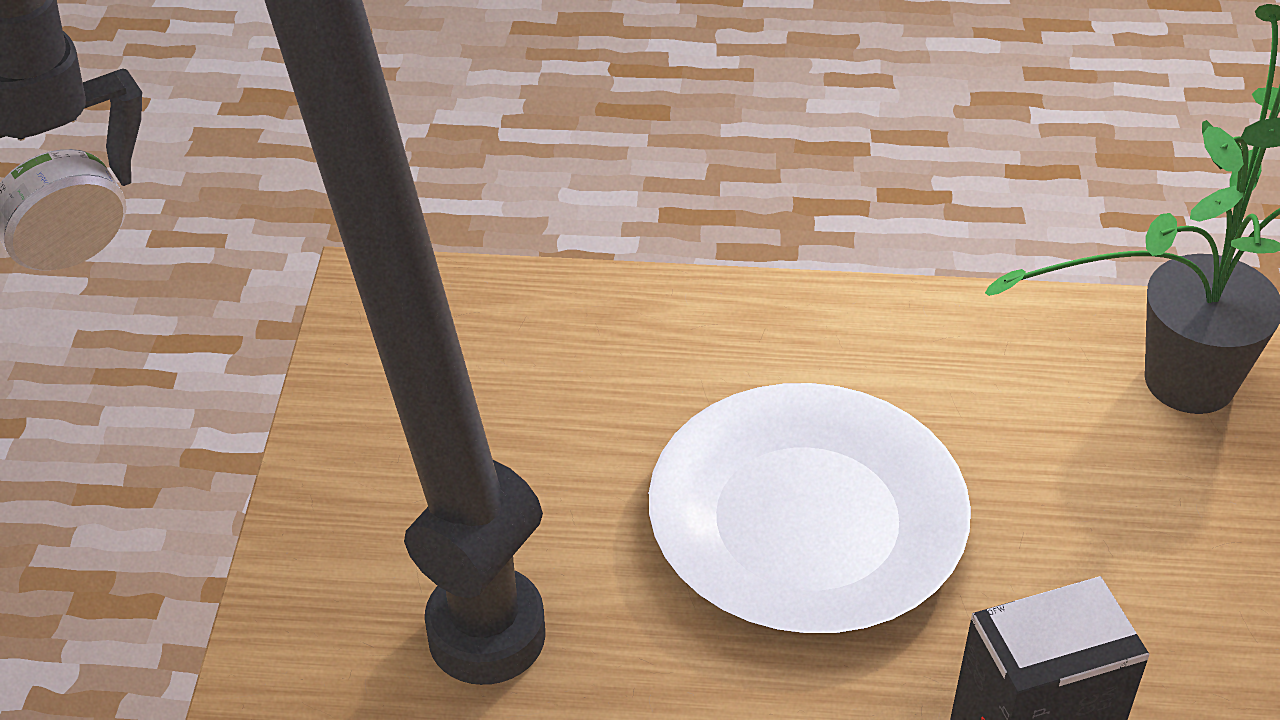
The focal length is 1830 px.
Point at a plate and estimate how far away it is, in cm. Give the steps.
Position in the image: (809, 508)
Opposite edges: (649, 508), (970, 508)
Apparent size = 970 - 649 = 321 px
Physical size ≈ 23.4 cm
Depth = focal length * physical size / apparent size = 1830 * 23.4 / 321 = 133.4 cm
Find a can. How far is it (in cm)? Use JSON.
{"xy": [59, 209], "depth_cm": 121.2}
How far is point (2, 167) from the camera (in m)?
2.652
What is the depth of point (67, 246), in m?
1.242
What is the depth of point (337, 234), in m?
2.546
